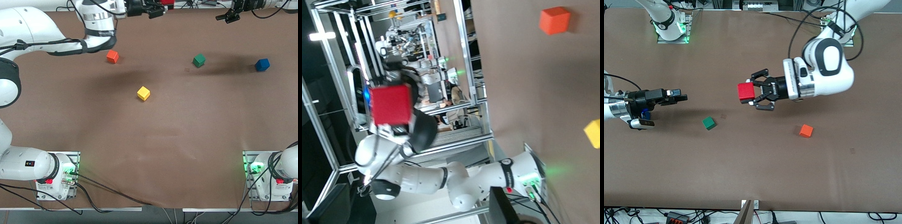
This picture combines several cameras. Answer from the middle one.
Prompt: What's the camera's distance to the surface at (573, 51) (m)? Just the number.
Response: 0.625

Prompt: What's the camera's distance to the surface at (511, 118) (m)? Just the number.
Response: 1.274

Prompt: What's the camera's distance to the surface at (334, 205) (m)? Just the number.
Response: 0.126

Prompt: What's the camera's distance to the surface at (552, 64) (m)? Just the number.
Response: 0.741

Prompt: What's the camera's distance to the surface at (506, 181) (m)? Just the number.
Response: 1.029

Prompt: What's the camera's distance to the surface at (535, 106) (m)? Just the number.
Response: 0.938

